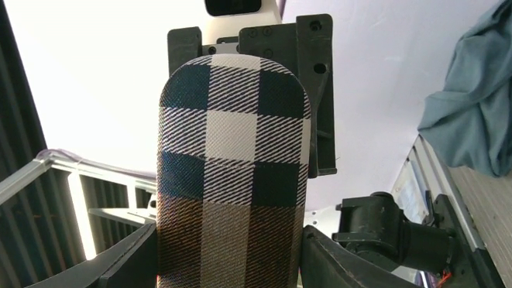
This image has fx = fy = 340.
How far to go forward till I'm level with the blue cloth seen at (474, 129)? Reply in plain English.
20.9 cm more.

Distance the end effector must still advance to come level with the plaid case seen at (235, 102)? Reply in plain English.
1.2 cm from the fingertips.

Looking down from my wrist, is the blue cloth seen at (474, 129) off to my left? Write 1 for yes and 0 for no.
0

